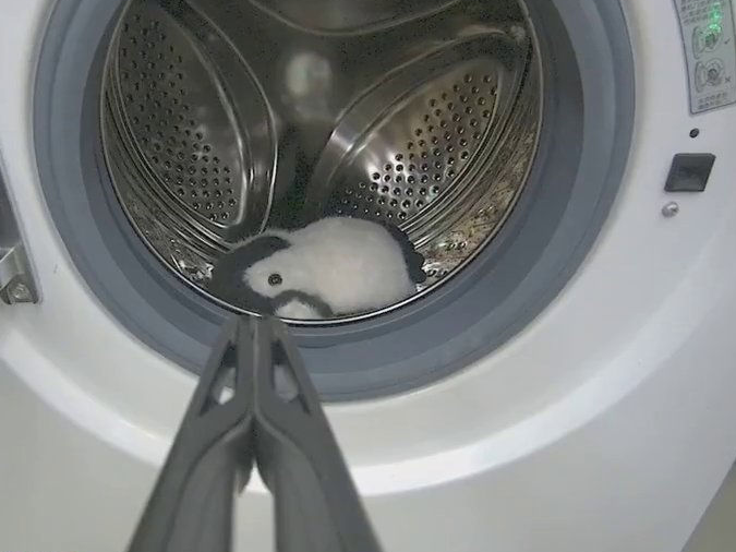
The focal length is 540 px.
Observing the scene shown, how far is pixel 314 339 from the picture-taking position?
0.445m

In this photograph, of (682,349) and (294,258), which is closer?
(682,349)

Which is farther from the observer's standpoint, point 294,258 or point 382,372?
point 294,258

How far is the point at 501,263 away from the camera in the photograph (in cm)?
39.7

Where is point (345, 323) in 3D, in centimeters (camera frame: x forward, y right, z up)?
(46.5, -2.1, -4.2)

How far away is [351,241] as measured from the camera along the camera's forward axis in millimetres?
565

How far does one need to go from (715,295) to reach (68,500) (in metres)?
0.489

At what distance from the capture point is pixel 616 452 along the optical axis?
418mm

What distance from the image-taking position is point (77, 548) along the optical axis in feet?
1.415

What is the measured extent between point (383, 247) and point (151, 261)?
246 mm

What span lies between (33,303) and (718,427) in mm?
489

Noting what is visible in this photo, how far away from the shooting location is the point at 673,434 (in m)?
0.415

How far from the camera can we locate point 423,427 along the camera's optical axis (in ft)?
1.372

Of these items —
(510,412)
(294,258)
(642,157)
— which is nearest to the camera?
(642,157)

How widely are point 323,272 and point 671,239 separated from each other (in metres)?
0.287

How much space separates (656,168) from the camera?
0.338m

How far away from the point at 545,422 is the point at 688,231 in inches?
6.18

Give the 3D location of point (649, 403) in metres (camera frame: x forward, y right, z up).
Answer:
(0.396, 0.188, -0.087)

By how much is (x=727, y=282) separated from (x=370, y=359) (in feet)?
0.730

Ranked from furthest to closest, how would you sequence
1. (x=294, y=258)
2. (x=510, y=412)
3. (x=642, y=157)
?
(x=294, y=258)
(x=510, y=412)
(x=642, y=157)

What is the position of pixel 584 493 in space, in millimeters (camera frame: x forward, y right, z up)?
(440, 165, -169)

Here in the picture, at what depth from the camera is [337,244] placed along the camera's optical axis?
0.559 metres
